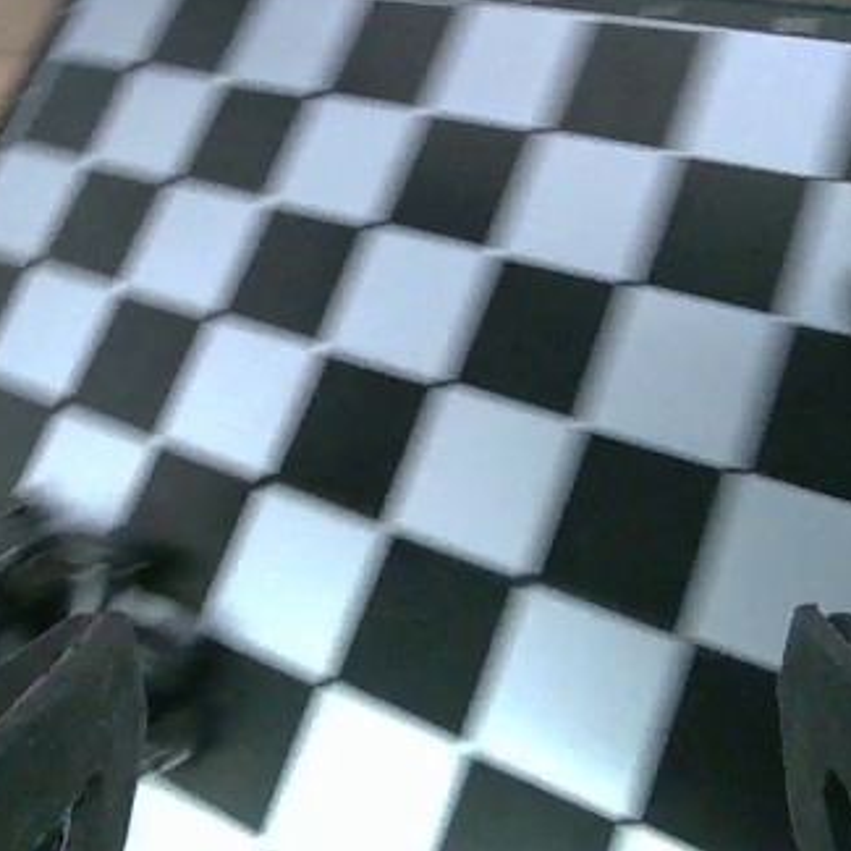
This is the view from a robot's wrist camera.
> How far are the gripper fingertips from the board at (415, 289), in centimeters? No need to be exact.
14 centimeters
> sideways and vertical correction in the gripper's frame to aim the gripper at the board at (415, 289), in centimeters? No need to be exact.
left: 1 centimeter, then down: 2 centimeters
